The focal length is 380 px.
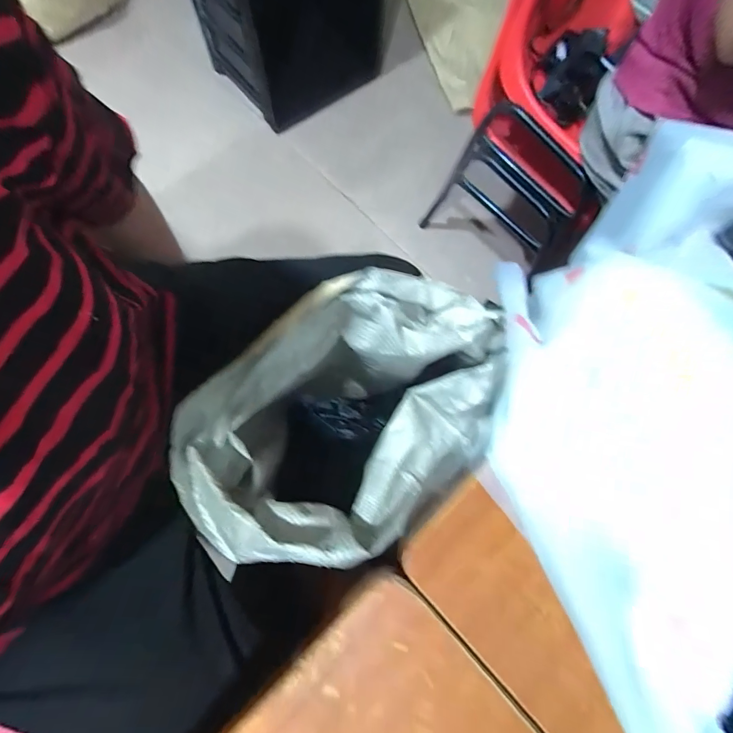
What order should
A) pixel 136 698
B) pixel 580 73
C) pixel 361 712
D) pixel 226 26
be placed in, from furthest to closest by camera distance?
1. pixel 226 26
2. pixel 580 73
3. pixel 136 698
4. pixel 361 712

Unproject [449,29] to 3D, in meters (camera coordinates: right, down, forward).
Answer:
(0.260, -1.059, 1.183)

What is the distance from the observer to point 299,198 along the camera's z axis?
113.9 centimetres

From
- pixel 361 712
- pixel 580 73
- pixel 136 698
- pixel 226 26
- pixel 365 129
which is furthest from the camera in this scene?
pixel 365 129

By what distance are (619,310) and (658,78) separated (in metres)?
0.388

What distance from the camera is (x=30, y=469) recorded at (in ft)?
0.651

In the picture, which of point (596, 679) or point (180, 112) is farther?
point (180, 112)

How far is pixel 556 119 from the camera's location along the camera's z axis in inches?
25.17

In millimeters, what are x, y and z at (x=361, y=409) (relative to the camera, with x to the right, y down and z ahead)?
(-10, 87, 758)

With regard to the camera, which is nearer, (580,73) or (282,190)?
(580,73)

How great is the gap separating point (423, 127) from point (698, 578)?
48.19 inches

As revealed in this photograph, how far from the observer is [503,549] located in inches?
11.09

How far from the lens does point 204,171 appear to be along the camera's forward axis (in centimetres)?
120.3

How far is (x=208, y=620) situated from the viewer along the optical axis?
37.5cm

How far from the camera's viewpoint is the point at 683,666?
264 mm

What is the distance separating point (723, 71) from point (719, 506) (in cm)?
48.4

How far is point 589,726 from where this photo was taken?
0.815ft

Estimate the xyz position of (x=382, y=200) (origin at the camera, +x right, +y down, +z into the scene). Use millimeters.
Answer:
(47, -487, 1102)

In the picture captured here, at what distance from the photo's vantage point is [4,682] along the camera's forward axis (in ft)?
0.978

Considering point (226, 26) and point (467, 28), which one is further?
point (467, 28)

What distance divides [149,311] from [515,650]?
40.3 centimetres

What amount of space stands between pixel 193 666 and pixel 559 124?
0.898 metres

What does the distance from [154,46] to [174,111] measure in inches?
7.70
